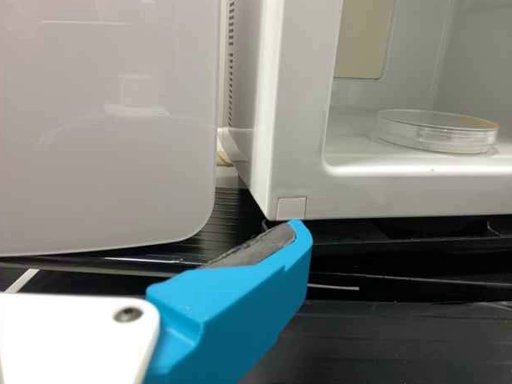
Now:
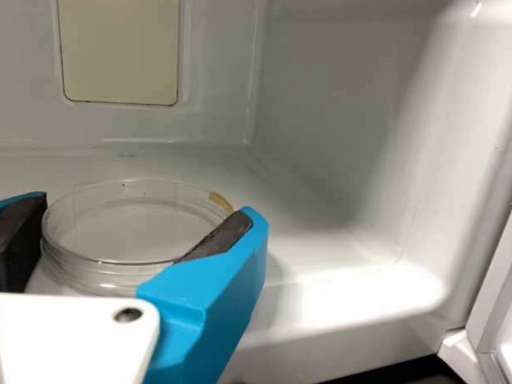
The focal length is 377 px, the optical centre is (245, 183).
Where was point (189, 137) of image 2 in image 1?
[388, 107]
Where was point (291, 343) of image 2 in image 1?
out of view
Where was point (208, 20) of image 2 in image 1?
[413, 19]
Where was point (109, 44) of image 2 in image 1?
[345, 39]
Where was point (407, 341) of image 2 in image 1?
out of view
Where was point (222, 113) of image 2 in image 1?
[414, 88]
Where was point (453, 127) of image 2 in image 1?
out of view
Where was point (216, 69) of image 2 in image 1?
[414, 54]
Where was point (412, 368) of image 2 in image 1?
out of view
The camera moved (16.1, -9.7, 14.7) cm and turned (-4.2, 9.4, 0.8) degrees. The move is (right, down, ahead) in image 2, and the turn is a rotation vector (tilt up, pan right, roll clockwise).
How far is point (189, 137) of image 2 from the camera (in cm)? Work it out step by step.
In image 1: (388, 107)
Lens distortion: small
Corrected for the turn = (388, 107) rotated by (4.2, -9.4, -0.8) degrees = (321, 80)
Parallax in x = 321 - 189 = 132 px
Pixels from centre = 321 - 245 = 76 px
Depth = (focal length * move right - pixels from centre * move ahead) / parallax = (377 * 16.1 - 76 * 14.7) / 132 = (6069.7 - 1117.2) / 132 = 4952.5 / 132 = 37.5 cm
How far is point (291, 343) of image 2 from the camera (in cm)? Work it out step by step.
In image 1: out of view, so can't triangulate
Depth by eye: about 16.2 cm
